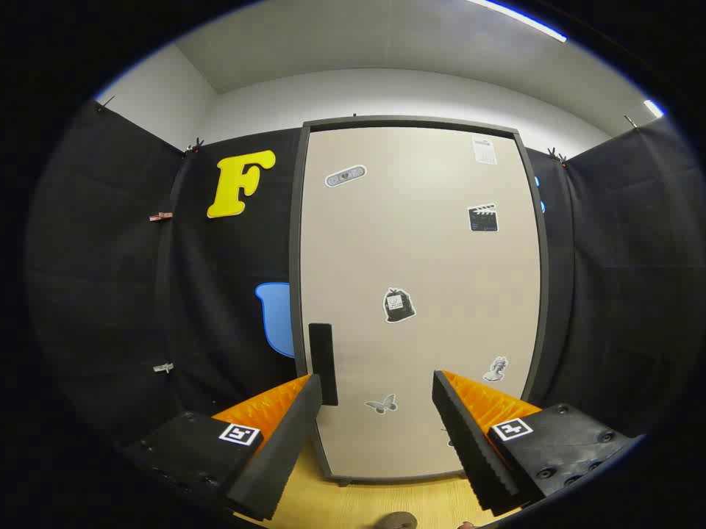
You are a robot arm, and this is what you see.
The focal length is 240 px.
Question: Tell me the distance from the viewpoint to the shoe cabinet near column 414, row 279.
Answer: About 32.2 cm.

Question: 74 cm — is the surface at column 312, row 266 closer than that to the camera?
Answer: yes

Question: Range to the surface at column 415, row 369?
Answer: I'd estimate 31.3 cm.

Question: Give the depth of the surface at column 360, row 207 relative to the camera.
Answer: Approximately 34.3 cm.

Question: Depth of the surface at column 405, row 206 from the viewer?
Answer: 33.1 cm.

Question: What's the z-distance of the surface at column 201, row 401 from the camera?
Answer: About 71.9 cm.

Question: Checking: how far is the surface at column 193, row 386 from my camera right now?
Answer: Estimated at 72.5 cm.

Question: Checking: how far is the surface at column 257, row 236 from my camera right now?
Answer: Its depth is about 77.2 cm.

